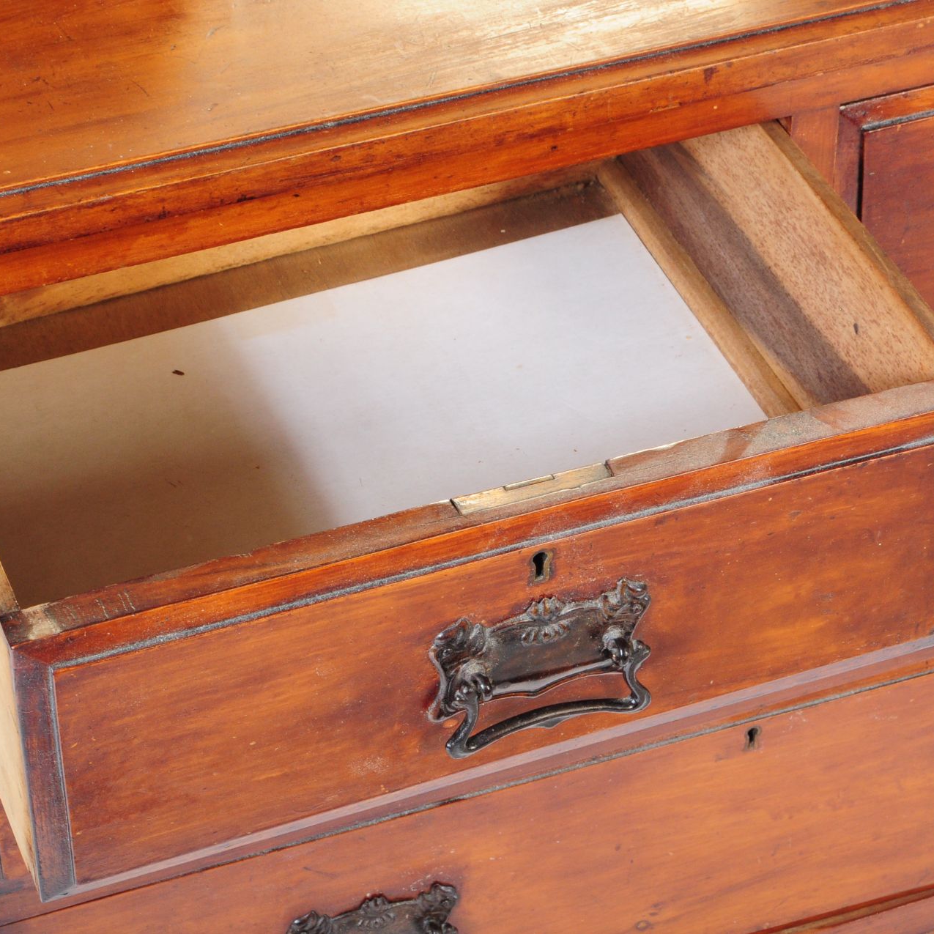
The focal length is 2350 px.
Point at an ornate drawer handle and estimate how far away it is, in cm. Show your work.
Position in the image: (540, 661)
Edges: (428, 712), (645, 611)
Span in the image = √((645 − 428)² + (712 − 611)²) = 239 px
True span ≈ 10.0 cm
Distance = focal length × true span / span in the image = 2350 × 10.0 / 239 = 98.3 cm
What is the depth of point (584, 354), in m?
1.21
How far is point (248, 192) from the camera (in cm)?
98.9
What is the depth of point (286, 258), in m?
1.28
